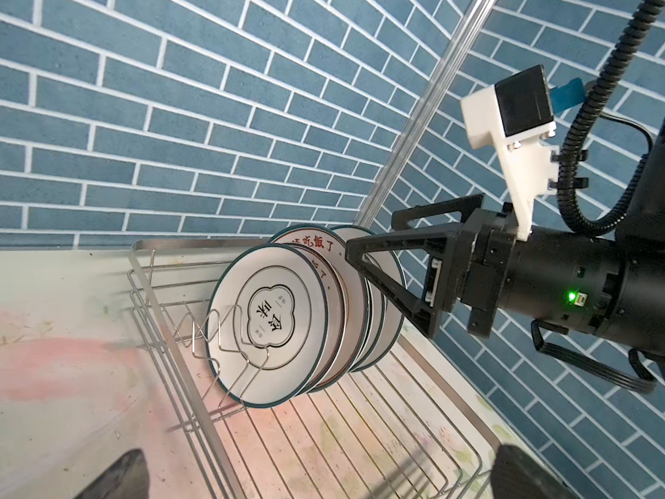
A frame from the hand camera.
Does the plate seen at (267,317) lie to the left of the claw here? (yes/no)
Yes
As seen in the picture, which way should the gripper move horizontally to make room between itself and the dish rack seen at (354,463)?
left
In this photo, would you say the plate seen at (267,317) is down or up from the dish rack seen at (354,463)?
up
